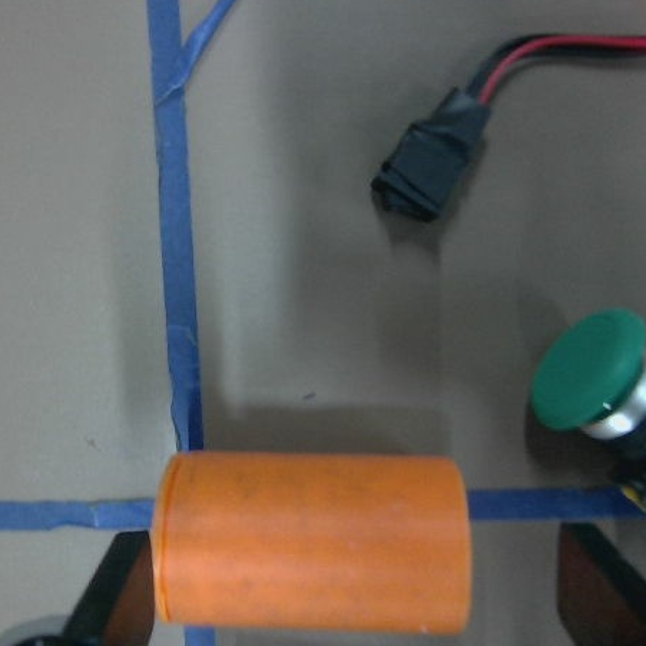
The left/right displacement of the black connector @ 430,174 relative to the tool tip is 2.5cm to the right.
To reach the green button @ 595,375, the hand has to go right.
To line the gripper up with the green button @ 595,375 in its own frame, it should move 6.5cm to the right and 3.7cm up.
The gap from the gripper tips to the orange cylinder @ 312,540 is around 0.9cm.
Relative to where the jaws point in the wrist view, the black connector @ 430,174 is 9.1cm up.
